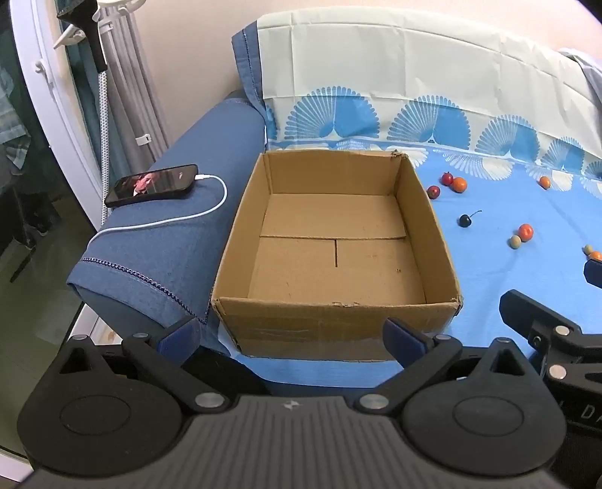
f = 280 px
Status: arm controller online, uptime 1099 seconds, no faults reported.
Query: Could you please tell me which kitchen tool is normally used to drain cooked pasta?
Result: A colander
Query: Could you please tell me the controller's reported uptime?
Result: 1099 seconds
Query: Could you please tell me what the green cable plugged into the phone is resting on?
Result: The cable is actually white, and it rests on the blue armrest.
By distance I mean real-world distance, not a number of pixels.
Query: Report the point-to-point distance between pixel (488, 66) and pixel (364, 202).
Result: 0.630 meters or so.
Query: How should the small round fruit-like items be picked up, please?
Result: Gently, with a light grip.
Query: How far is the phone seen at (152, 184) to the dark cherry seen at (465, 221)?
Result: It comes to 0.601 meters.
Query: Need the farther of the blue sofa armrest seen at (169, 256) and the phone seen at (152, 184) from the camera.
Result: The phone is deeper.
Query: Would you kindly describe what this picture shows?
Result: A gripper faces an empty, open cardboard box on a blue sofa, with a phone charging on the armrest and small fruit-like items scattered to the right.
